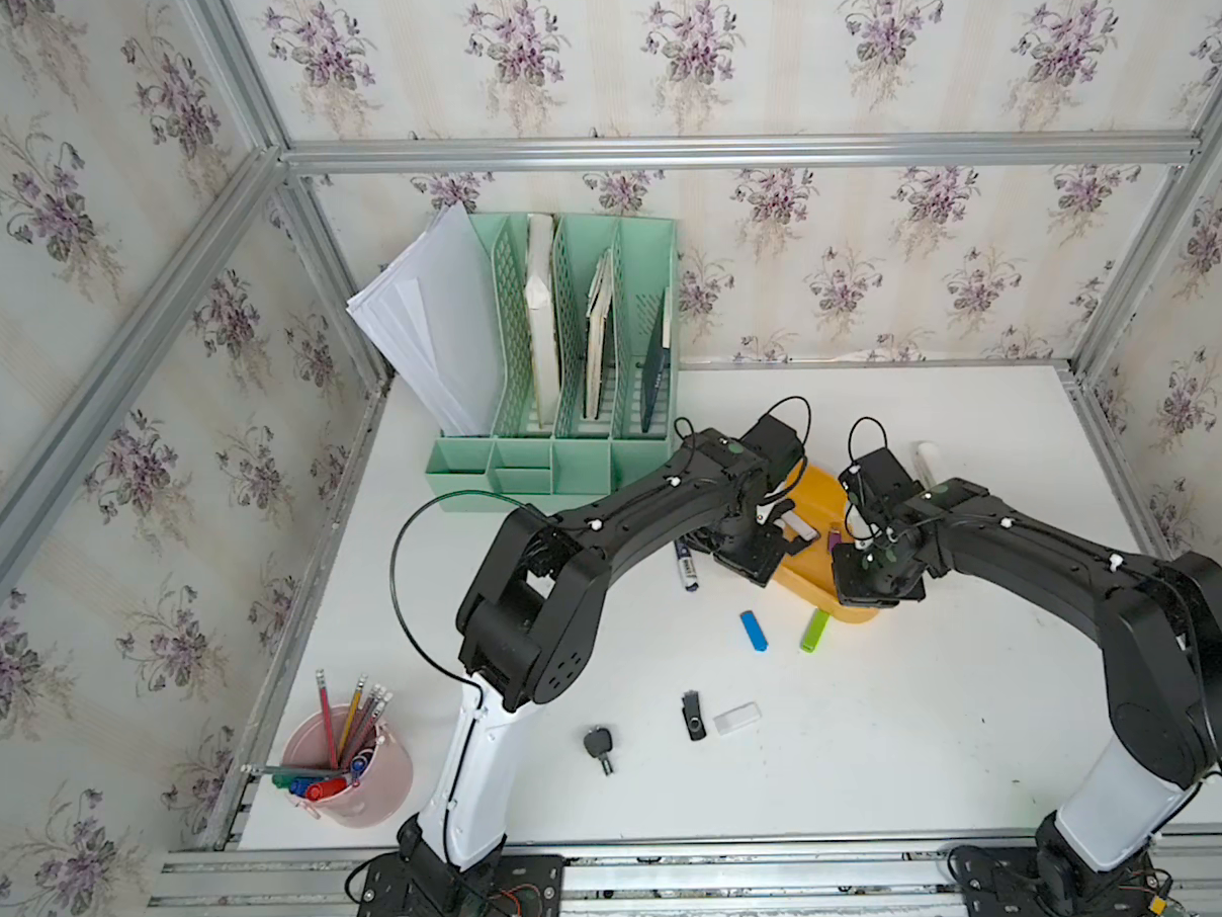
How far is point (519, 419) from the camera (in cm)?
114.8
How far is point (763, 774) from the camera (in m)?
0.827
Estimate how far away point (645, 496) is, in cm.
62.1
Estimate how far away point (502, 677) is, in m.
0.554
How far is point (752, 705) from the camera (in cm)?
87.1
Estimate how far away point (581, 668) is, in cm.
57.6
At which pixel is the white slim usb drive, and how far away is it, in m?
(797, 701), 0.882 m
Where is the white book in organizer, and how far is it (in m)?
(546, 400), 1.075 m
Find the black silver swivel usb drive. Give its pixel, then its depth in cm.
(691, 703), 87.3 cm
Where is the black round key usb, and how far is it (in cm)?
(597, 743), 81.5 cm
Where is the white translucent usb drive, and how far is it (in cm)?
(740, 715), 86.7 cm
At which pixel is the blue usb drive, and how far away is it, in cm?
(749, 618), 94.5 cm
